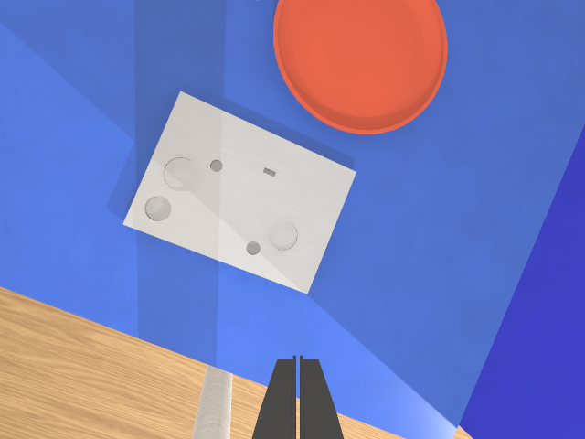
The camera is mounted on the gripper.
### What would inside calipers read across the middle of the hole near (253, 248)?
Roughly 1.5 centimetres.

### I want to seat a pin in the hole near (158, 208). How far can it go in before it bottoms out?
Roughly 0.6 centimetres.

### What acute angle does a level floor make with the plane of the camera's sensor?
Roughly 10°.

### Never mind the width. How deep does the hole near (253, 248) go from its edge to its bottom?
Roughly 0.8 centimetres.

